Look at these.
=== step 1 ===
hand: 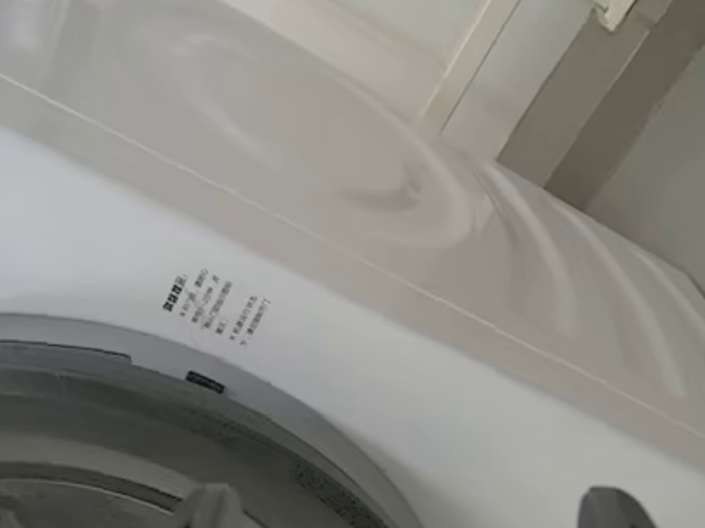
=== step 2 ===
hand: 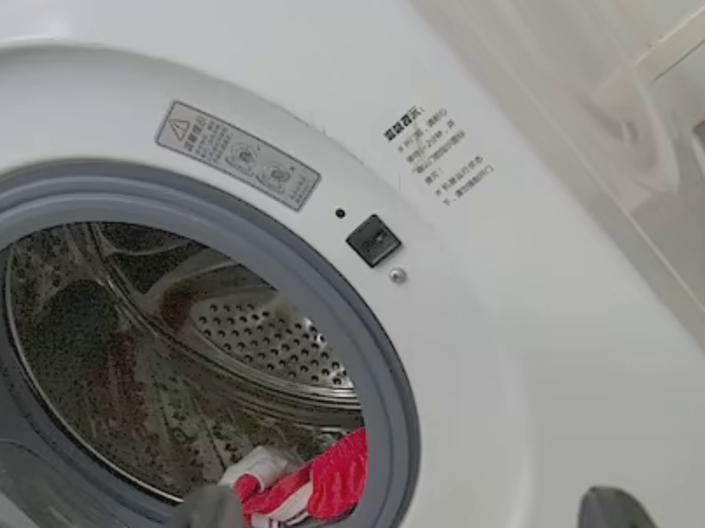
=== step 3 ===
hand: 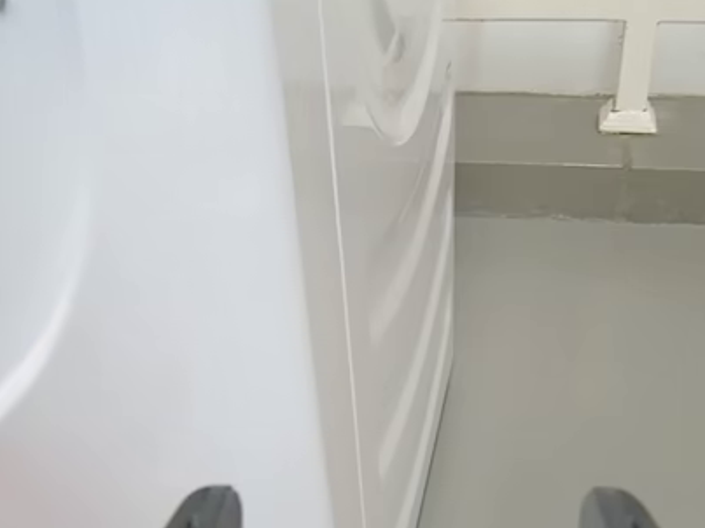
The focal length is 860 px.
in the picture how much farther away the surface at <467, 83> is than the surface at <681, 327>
That's about 30.3 cm.
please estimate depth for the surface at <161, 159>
Roughly 29.1 cm.
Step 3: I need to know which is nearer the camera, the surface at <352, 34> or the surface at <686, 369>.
I'd say the surface at <352, 34>.
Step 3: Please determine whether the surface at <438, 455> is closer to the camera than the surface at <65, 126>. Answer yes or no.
no
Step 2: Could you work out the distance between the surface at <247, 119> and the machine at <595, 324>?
Looks like 19.5 cm.
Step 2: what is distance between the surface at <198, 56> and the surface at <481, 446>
Just about 25.9 cm.
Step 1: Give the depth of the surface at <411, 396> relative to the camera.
Maybe 44.2 cm.
